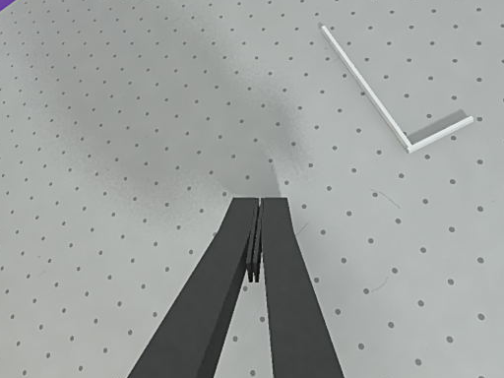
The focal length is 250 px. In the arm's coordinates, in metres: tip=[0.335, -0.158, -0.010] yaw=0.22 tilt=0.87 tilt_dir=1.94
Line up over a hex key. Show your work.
Hex key: pixel (384, 111)
Where the gripper would land if it went straight down: (265, 209)
Gap right in the picture ~ 0.056 m
Gap up in the picture ~ 0.043 m
Picture right, in the arm's axes = (cos(yaw), sin(yaw)) = (cos(0.22), sin(0.22)) = (0.976, 0.218)
Picture up, in the arm's axes = (-sin(yaw), cos(yaw)) = (-0.218, 0.976)
Move = gap right * picture right + gap up * picture up = 0.056 * (0.976, 0.218) + 0.043 * (-0.218, 0.976) = (0.045, 0.054) m
New position = tip + move = (0.335, -0.158) + (0.045, 0.054) = (0.380, -0.104) m
Distance to move = sqrt(0.045**2 + 0.054**2) = 0.070 m
Lined up to begin with (within 0.02 m)? 0.070 >= 0.02, so no
